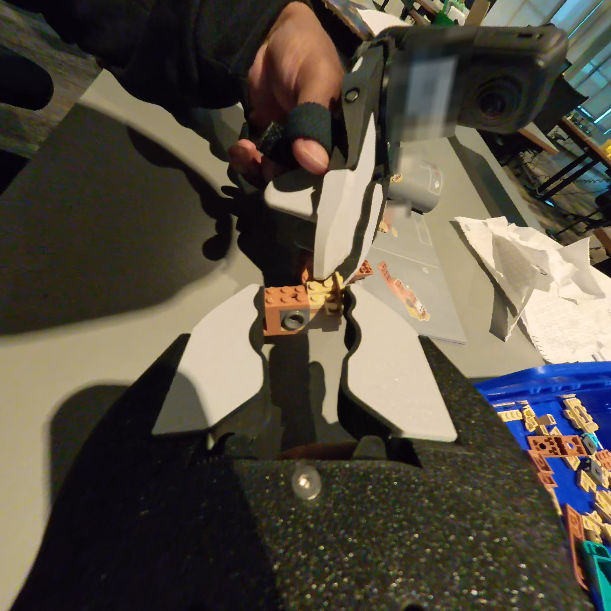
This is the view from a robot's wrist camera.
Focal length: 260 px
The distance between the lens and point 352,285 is 12.4 cm.
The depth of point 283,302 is 13.6 cm.
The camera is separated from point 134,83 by 21.8 cm.
